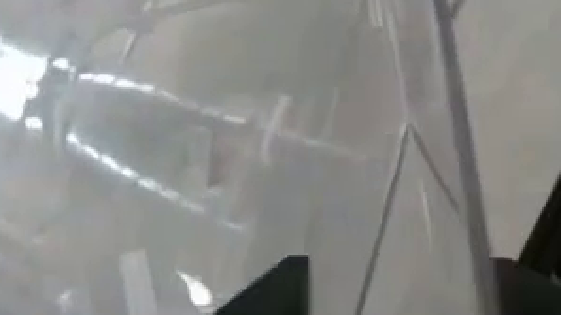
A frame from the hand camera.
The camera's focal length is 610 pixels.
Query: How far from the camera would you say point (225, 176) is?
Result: The depth at point (225, 176) is 27.4 cm.
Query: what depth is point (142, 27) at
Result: The distance from the camera to point (142, 27) is 25.6 cm.
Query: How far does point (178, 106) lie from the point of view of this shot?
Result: Looking through the camera, point (178, 106) is about 26.5 cm away.
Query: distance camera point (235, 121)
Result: Point (235, 121) sits 26.7 cm from the camera.
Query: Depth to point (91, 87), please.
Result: The camera is separated from point (91, 87) by 26.3 cm.
